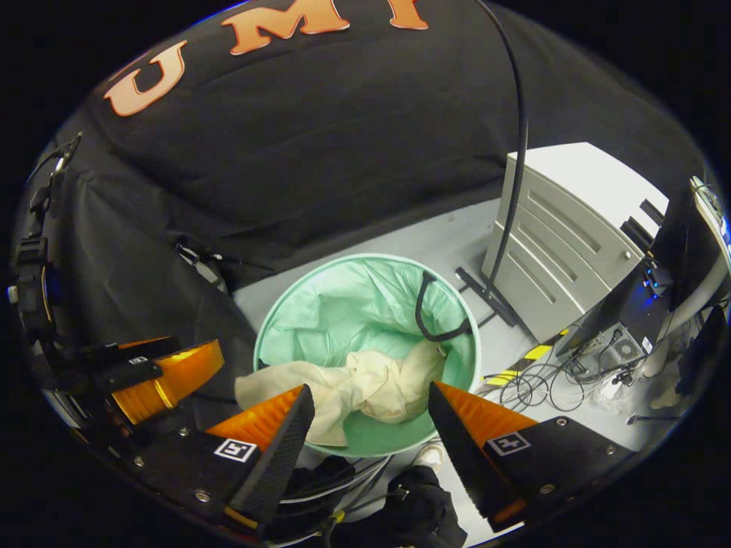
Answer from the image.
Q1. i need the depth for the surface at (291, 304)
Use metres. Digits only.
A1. 0.512

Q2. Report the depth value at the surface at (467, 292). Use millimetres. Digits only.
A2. 908

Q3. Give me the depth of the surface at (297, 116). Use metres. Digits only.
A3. 0.597

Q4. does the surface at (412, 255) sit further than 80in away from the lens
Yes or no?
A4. No.

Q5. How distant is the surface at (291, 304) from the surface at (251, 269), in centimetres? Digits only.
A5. 69.0

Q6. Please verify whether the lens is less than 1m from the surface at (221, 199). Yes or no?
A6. Yes.

